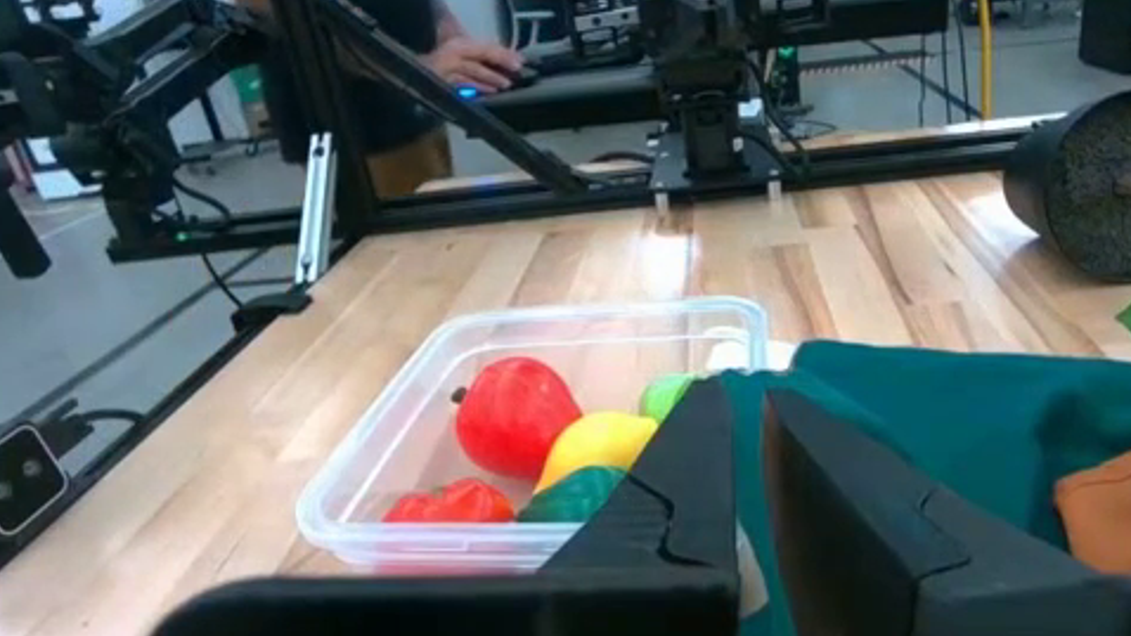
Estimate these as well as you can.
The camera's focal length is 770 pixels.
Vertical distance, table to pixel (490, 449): 0.03 m
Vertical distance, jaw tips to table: 0.18 m
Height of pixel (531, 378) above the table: 0.06 m
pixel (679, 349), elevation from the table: 0.05 m
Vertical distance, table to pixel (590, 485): 0.05 m
